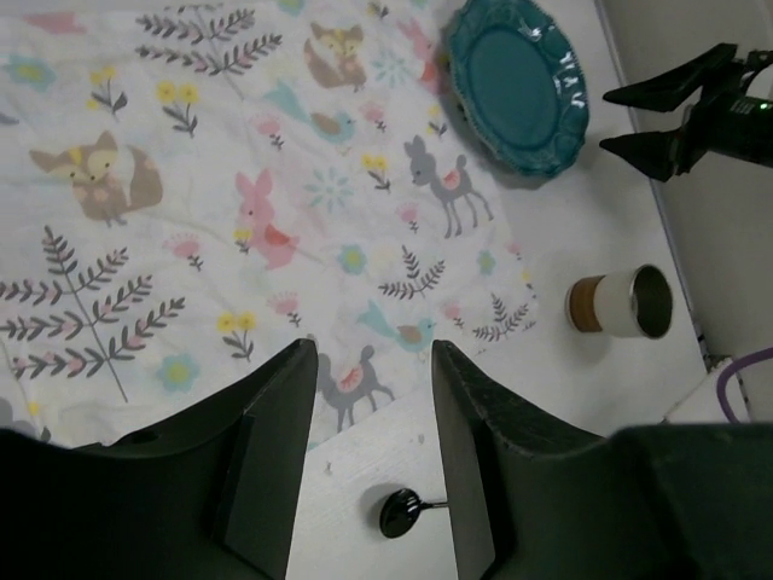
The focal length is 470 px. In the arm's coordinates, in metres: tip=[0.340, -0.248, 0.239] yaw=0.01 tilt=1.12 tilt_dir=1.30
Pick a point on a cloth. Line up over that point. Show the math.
Cloth: at (237, 180)
Going straight down, the gripper lands at: (229, 362)
Error right in the image ≈ -0.002 m
Error up in the image ≈ 0.135 m
Image right, in the arm's axes = (cos(yaw), sin(yaw)) = (cos(0.01), sin(0.01)) = (1.000, 0.010)
Image up, in the arm's axes = (-sin(yaw), cos(yaw)) = (-0.010, 1.000)
Move = error right × image right + error up × image up = -0.002 × (1.000, 0.010) + 0.135 × (-0.010, 1.000) = (-0.003, 0.135) m
Target = tip + move = (0.340, -0.248) + (-0.003, 0.135) = (0.337, -0.113) m
Length of the move = √((-0.003)² + 0.135²) = 0.135 m
Already lined up (within 0.02 m)? 0.135 ≥ 0.02, so no
